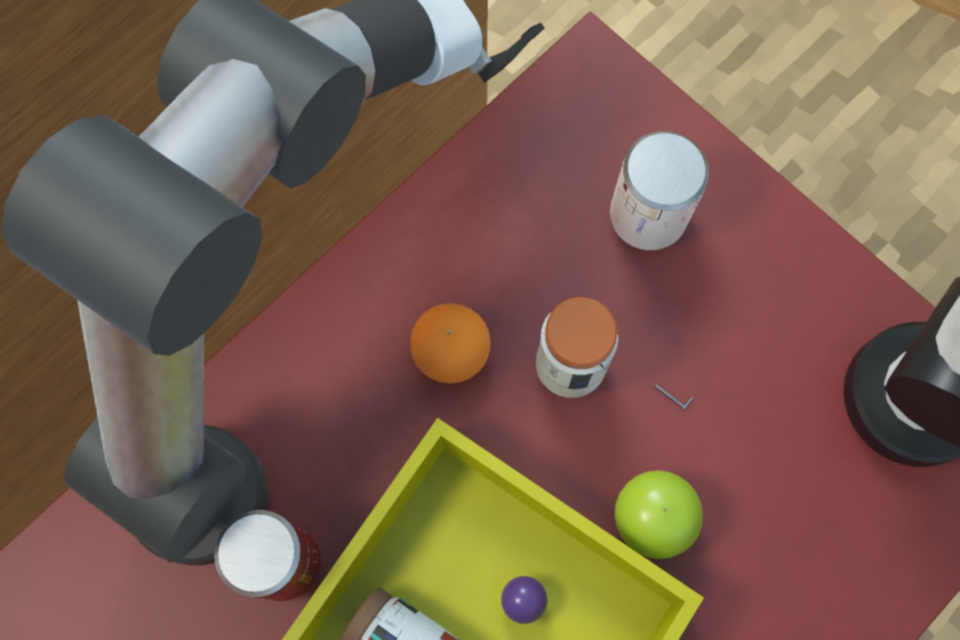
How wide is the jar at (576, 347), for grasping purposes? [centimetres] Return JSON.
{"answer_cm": 6}

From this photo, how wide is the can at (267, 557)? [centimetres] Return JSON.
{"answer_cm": 6}

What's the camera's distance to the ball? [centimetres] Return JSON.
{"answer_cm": 92}

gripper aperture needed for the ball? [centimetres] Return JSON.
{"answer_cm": 4}

